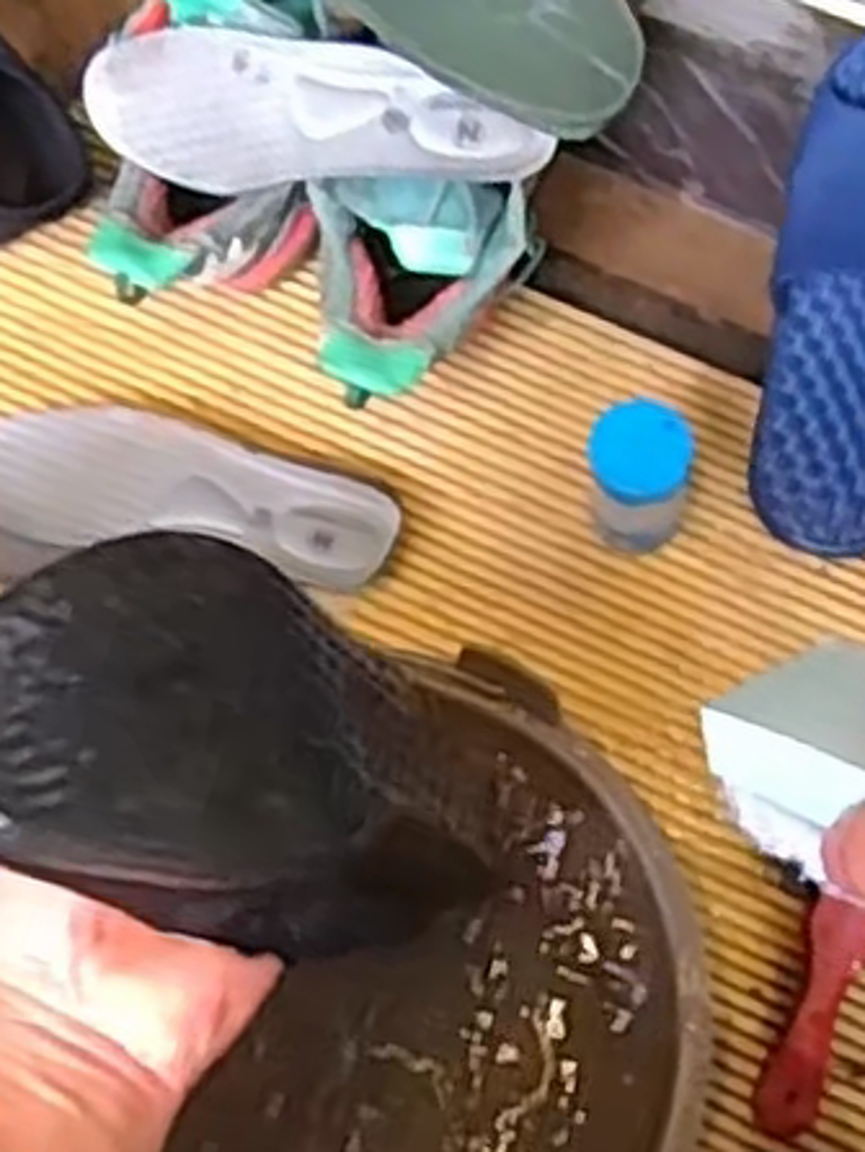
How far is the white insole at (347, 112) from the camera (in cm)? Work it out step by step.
Opposite edges: (96, 136), (555, 139)
Physical size ≈ 21.8 cm
Apparent size = √((555 − 96)² + (139 − 136)²) = 459 px
Focal length ≈ 1650 px
Depth = focal length × physical size / apparent size = 1650 × 21.8 / 459 = 78.4 cm
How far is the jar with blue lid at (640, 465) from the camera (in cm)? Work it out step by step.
Opposite edges: (640, 397), (640, 554)
Physical size ≈ 7.9 cm
Apparent size = 554 − 397 = 157 px
Depth = focal length × physical size / apparent size = 1650 × 7.9 / 157 = 83.0 cm
